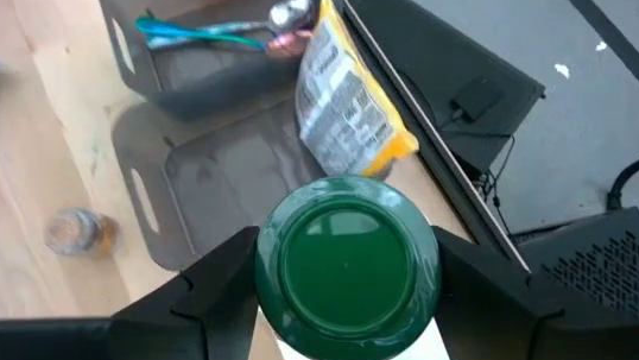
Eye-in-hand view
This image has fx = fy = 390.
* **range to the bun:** not in view
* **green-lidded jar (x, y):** (346, 261)
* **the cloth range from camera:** not in this picture
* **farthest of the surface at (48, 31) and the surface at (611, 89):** the surface at (611, 89)
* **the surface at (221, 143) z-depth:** 37.6 centimetres
